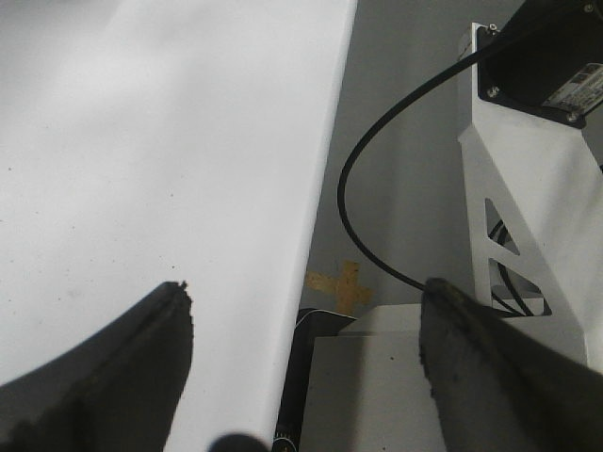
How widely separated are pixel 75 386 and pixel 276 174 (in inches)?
8.76

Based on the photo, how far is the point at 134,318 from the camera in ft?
0.303

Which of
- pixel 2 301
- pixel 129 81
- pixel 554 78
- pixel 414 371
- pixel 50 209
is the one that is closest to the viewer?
pixel 2 301

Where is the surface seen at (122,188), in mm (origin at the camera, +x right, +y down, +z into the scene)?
(-99, -9, 255)

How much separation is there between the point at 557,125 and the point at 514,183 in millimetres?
67

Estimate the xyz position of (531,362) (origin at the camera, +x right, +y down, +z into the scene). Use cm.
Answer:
(3.7, 2.5, 7.5)

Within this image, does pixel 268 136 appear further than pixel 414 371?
No

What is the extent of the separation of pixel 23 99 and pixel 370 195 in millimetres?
985

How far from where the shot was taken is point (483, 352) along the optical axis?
0.083 meters

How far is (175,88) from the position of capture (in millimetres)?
295

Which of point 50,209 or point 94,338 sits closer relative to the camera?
point 94,338

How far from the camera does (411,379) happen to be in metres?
0.572

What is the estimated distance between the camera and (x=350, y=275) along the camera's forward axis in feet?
3.609

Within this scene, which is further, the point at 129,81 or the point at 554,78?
the point at 554,78

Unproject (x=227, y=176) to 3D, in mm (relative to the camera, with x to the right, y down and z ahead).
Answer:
(-45, -17, 276)

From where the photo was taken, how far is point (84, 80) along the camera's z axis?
0.280m

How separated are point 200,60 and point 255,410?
0.716ft

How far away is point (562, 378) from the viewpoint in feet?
0.231

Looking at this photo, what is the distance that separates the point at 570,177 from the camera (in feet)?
1.183

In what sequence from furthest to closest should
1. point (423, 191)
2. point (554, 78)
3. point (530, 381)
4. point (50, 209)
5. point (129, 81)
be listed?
point (423, 191), point (554, 78), point (129, 81), point (50, 209), point (530, 381)

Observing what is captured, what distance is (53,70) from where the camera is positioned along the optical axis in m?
0.278

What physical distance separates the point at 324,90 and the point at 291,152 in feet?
0.196

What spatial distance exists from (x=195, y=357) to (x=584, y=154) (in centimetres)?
33.1
